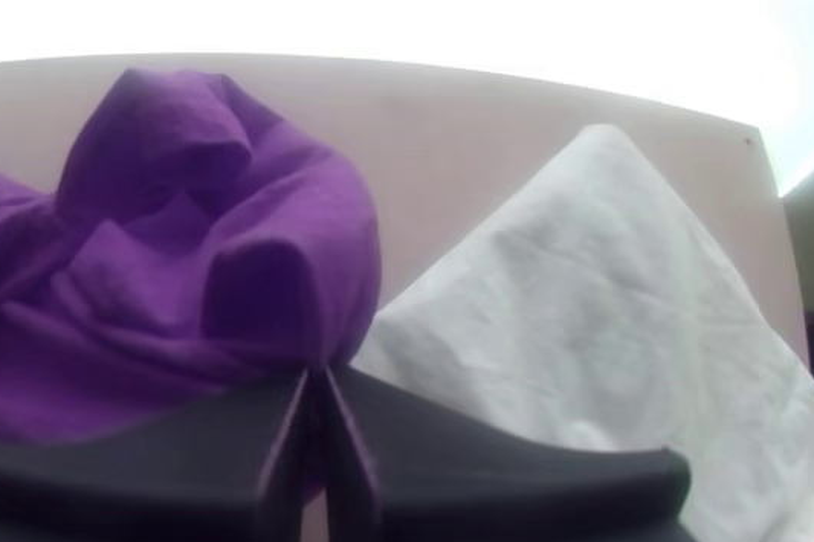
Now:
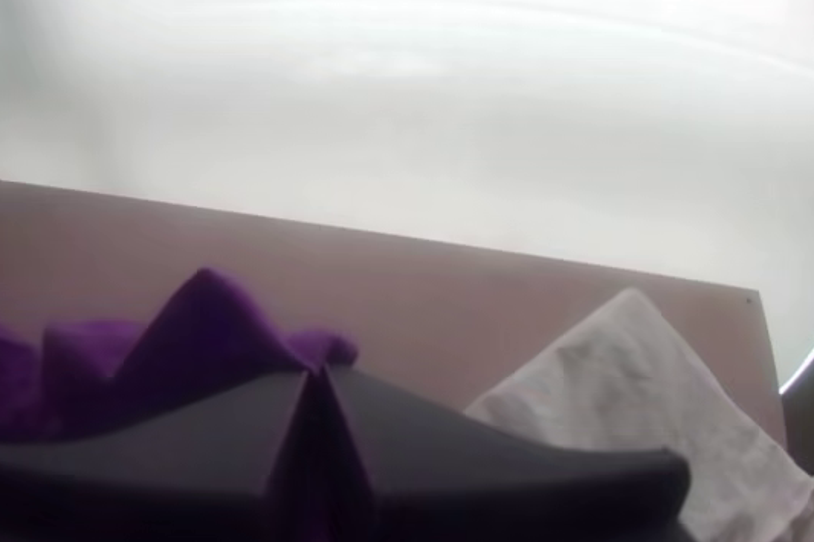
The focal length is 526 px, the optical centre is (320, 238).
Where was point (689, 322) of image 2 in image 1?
[678, 172]
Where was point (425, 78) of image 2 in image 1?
out of view
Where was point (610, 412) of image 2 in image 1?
[590, 351]
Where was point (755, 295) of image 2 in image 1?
[755, 134]
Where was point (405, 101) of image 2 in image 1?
out of view
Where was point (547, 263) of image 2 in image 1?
[460, 77]
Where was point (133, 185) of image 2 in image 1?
out of view
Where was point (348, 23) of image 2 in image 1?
out of view
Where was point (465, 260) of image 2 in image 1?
[330, 79]
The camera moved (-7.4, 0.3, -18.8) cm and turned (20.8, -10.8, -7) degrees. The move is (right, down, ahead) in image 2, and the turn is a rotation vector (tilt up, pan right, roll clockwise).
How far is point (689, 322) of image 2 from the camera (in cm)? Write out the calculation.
In image 1: (678, 172)
Lens distortion: too large to triangulate
Depth ~ 42.9 cm
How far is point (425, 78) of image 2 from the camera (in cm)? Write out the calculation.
In image 1: out of view, so can't triangulate
Depth ~ 57.3 cm
